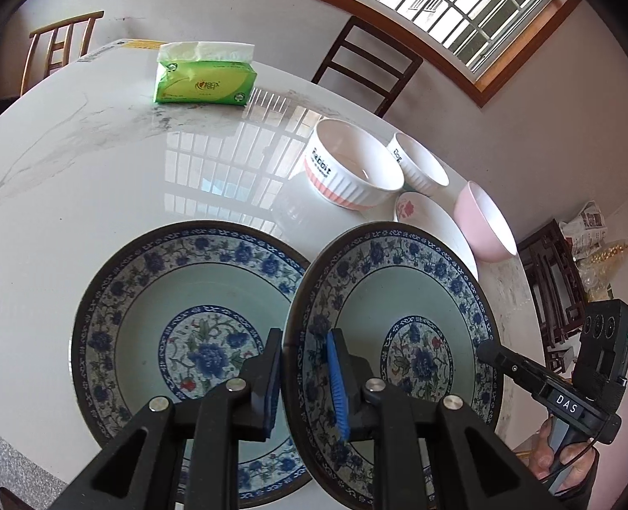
<question>Not the pixel distance, the real one: how far is the point at (88, 276) from the point at (281, 322)? Write numbers in words.</question>
<answer>Six inches</answer>
<question>The point at (344, 264) and the point at (193, 240): which is further from the camera?</question>
<answer>The point at (193, 240)</answer>
<question>What's the range from the camera to the point at (281, 322)? Write numbers in words.</question>
<answer>Seven inches</answer>
